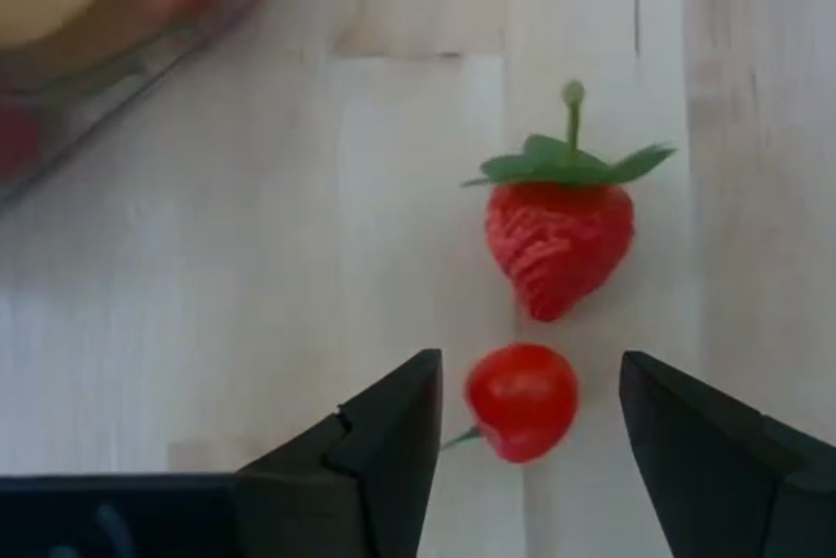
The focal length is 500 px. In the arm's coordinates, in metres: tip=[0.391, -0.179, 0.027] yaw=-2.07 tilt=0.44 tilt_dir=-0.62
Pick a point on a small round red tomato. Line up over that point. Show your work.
Small round red tomato: at (522, 402)
Going straight down, the gripper lands at: (533, 371)
Offset right in the picture ≈ -0.002 m
Offset up in the picture ≈ -0.007 m
Picture right, in the arm's axes = (cos(yaw), sin(yaw)) = (cos(-2.07), sin(-2.07)) = (-0.479, -0.878)
Picture up, in the arm's axes = (-sin(yaw), cos(yaw)) = (0.878, -0.479)
Move = offset right × picture right + offset up × picture up = -0.002 × (-0.479, -0.878) + (-0.007) × (0.878, -0.479) = (-0.005, 0.005) m
New position = tip + move = (0.391, -0.179) + (-0.005, 0.005) = (0.386, -0.174) m
Distance to move = √((-0.005)² + 0.005²) = 0.007 m
Already lined up (within 0.02 m)? 0.007 < 0.02, so yes
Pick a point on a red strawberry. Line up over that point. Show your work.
Red strawberry: at (559, 233)
Going straight down, the gripper lands at: (533, 371)
Offset right in the picture ≈ 0.004 m
Offset up in the picture ≈ 0.028 m
Picture right, in the arm's axes = (cos(yaw), sin(yaw)) = (cos(-2.07), sin(-2.07)) = (-0.479, -0.878)
Picture up, in the arm's axes = (-sin(yaw), cos(yaw)) = (0.878, -0.479)
Move = offset right × picture right + offset up × picture up = 0.004 × (-0.479, -0.878) + 0.028 × (0.878, -0.479) = (0.023, -0.017) m
New position = tip + move = (0.391, -0.179) + (0.023, -0.017) = (0.414, -0.196) m
Distance to move = √(0.023² + (-0.017)²) = 0.029 m
Already lined up (within 0.02 m)? 0.029 ≥ 0.02, so no
